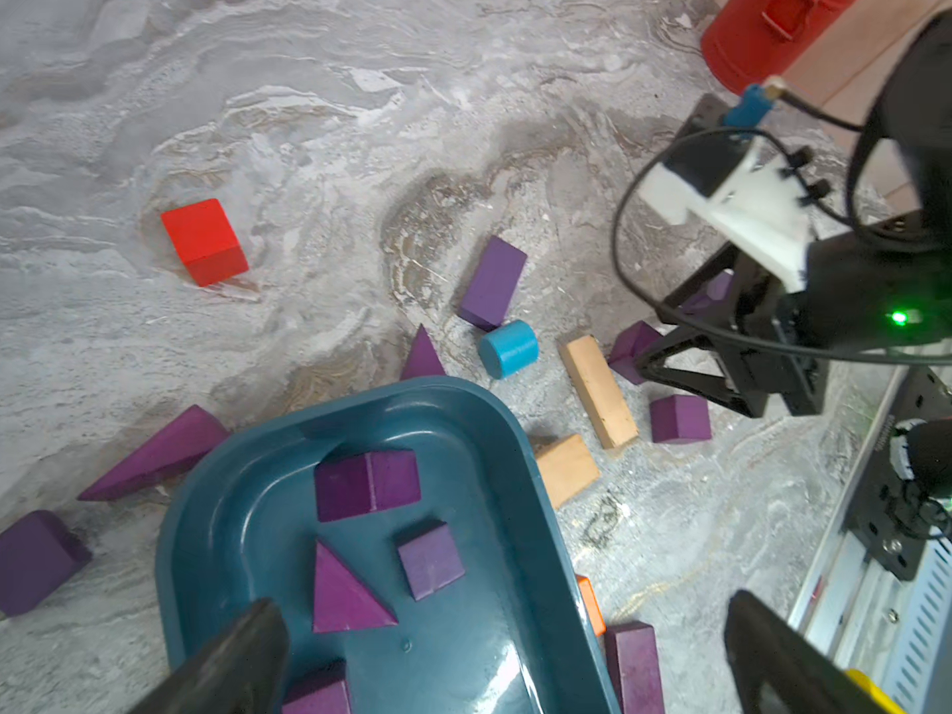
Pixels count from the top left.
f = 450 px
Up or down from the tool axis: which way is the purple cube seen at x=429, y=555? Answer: Down.
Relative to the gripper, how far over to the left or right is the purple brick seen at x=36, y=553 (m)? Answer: Left by 0.208 metres.
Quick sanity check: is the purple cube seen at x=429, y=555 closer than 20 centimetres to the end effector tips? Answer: Yes.
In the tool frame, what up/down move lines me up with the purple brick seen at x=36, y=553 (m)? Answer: Down by 0.072 metres.
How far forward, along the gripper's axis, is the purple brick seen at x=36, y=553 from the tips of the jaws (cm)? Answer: 7.8 centimetres.
